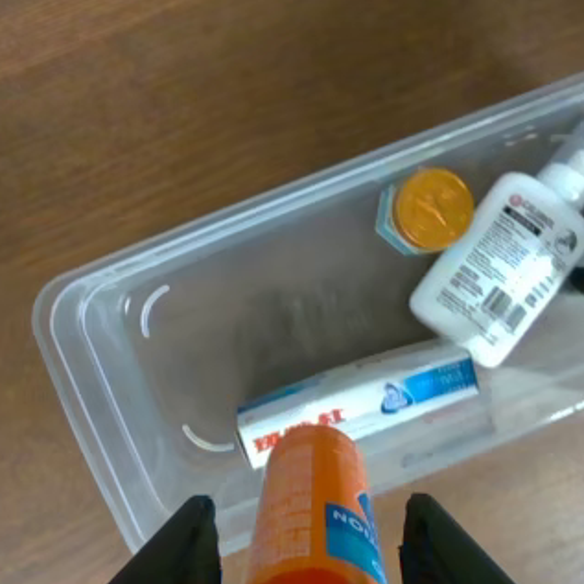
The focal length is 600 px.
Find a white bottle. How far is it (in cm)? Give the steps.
Position in the image: (489, 286)
Edge pixels: (485, 200), (573, 266)
Span in the image = √((573 - 485)² + (266 - 200)²) = 110 px
Actual span ≈ 6.0 cm
Distance from the camera = focal length × actual span / span in the image = 600 × 6.0 / 110 = 32.7 cm
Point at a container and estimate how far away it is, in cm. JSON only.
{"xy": [251, 301], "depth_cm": 34.2}
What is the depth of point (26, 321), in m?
0.34
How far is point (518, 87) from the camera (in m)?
0.35
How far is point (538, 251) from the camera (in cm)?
31.6
